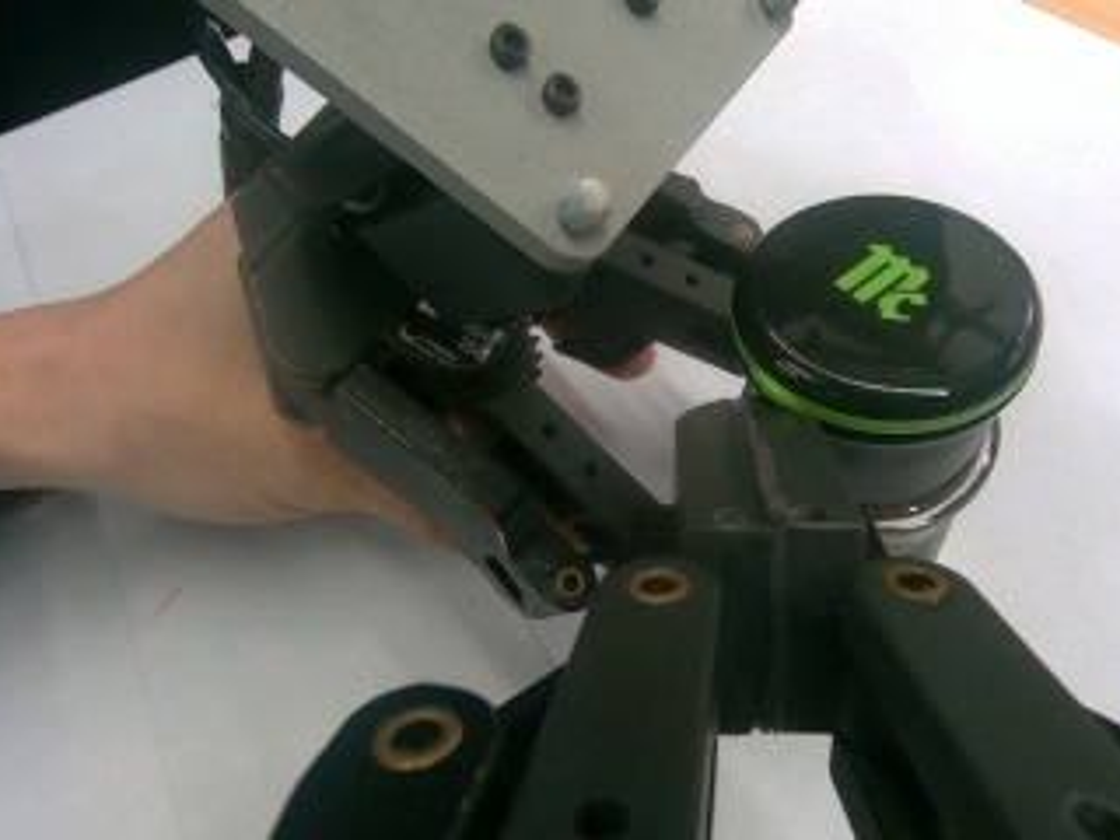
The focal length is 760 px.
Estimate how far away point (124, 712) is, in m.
0.194
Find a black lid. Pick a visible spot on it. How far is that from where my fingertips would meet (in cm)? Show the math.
Where the fingertips would meet: at (730, 463), depth ~ 11.2 cm
Black lid: at (887, 295), depth ~ 9.9 cm
Ahead = object depth - fingertip depth = 9.9 - 11.2 = -1.3 cm
Right of the fingertips ~ 1.9 cm
Down from the fingertips ~ -2.3 cm
Straight-line distance = sqrt(ahead**2 + right**2 + down**2) = sqrt((-1.3)**2 + 1.9**2 + (-2.3)**2) = 3.3 cm
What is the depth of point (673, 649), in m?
0.061
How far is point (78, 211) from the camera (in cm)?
30.8
